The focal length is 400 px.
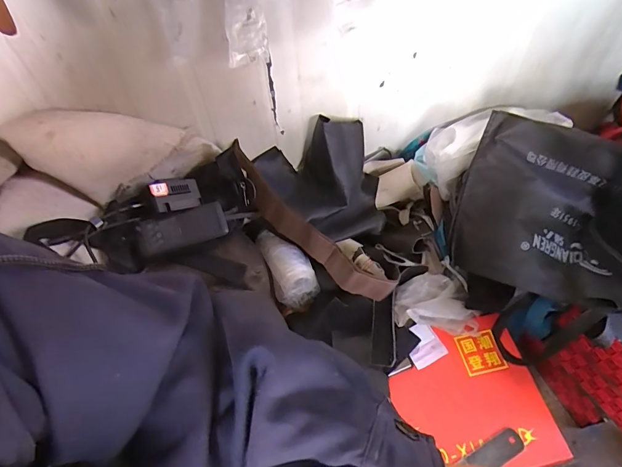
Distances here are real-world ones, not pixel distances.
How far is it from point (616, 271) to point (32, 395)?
678 millimetres

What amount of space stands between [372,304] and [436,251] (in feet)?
0.503

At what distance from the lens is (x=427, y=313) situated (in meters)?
0.635

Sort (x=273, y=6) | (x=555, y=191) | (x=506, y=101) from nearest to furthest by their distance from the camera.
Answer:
(x=273, y=6) → (x=555, y=191) → (x=506, y=101)

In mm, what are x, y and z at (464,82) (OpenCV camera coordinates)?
(272, -266, 701)

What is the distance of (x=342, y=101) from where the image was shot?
666 mm

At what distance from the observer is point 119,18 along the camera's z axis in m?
0.519

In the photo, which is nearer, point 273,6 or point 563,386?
point 273,6

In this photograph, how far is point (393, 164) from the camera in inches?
29.51

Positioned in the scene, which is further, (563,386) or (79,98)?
(563,386)

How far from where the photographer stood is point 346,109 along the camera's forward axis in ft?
2.235

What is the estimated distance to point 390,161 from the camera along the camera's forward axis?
2.474ft

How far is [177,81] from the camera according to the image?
2.056 ft

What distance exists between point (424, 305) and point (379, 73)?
0.382 m

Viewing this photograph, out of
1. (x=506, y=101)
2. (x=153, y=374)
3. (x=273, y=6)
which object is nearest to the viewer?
(x=153, y=374)

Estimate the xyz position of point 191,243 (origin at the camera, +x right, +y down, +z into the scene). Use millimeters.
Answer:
(-184, 15, 610)

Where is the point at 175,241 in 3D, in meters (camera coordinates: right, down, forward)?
(-0.205, 0.012, 0.599)

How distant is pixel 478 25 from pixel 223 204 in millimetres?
486

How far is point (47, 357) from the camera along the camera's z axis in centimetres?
20.6

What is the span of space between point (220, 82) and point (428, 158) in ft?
1.224

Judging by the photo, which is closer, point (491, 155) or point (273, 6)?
point (273, 6)

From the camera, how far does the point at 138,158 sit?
59.7cm

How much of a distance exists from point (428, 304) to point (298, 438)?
1.481ft
